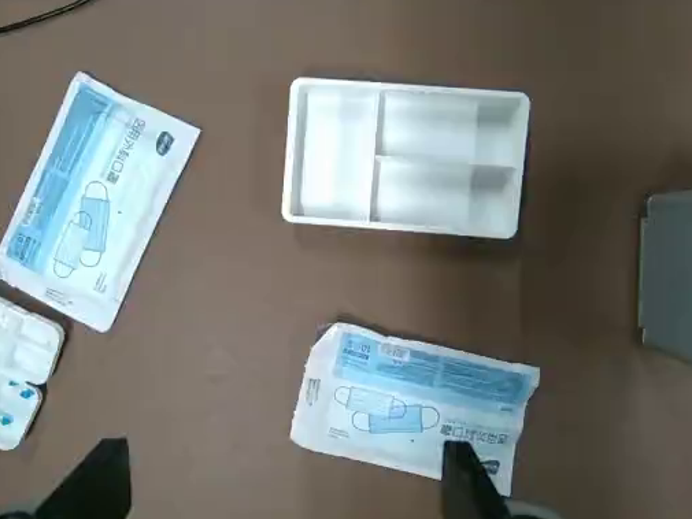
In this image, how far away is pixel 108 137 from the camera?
1.820ft

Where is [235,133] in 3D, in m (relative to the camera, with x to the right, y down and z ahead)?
(-0.119, -0.134, 0.565)

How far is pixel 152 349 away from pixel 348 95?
13.63 inches

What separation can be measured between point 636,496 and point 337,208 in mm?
451

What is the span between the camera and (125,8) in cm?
55.9

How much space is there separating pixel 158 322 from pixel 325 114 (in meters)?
0.289

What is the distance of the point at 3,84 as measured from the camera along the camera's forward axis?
1.841 feet

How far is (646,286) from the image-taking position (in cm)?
55.5

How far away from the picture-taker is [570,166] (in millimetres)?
569

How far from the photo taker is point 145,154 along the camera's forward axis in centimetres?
55.7

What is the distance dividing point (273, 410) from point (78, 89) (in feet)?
1.327

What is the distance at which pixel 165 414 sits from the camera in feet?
1.891

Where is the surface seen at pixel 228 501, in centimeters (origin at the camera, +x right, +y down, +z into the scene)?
(-13.2, 27.3, 58.1)

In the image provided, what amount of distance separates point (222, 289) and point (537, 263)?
1.108 feet

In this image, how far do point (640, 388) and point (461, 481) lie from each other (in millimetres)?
551

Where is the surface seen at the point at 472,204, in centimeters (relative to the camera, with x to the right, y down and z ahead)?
(13.2, -5.7, 56.9)

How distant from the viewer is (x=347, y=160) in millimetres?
565

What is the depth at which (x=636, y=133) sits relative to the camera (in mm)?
568
